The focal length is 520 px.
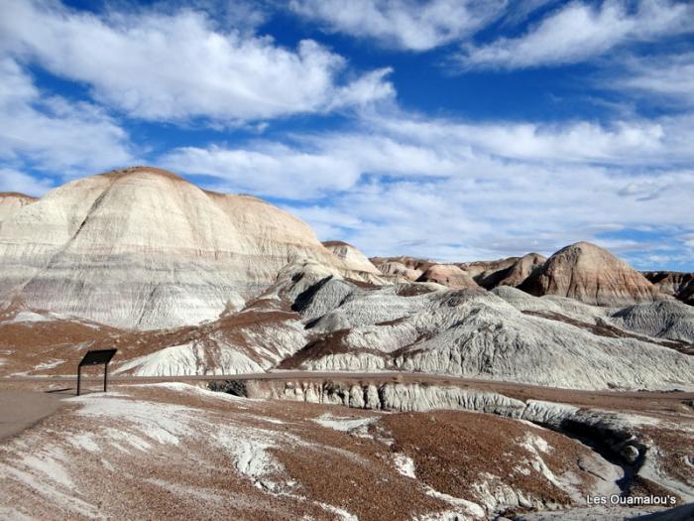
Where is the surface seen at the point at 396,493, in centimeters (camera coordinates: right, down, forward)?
(163, 776, 1748)

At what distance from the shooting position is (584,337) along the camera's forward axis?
56.9 m

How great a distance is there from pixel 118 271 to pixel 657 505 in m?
73.8

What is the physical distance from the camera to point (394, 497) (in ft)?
56.2

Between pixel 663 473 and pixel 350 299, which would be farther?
pixel 350 299

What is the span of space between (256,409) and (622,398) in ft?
100

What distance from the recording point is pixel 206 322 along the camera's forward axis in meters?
73.9

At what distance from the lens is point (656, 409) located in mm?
37312

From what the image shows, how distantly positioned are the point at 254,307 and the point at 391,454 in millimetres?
60755

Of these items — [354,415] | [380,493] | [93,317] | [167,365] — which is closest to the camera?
[380,493]

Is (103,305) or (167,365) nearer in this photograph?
(167,365)

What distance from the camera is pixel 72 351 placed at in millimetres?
53406

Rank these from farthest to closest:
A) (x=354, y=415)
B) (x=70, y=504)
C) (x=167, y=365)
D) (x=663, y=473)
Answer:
(x=167, y=365), (x=354, y=415), (x=663, y=473), (x=70, y=504)

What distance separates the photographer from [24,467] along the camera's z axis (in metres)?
13.1

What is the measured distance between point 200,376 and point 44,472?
32.0m

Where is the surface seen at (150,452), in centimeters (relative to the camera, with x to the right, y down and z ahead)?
(-637, 619, 1698)

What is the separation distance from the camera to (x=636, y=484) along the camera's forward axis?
75.5ft

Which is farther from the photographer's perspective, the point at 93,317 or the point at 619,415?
the point at 93,317

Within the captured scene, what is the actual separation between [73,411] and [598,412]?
29947 mm

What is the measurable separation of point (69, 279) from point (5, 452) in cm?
7036

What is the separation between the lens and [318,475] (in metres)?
17.4

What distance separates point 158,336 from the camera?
58.3m

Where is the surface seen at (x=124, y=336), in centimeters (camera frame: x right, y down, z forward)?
(-2463, 845, 5809)
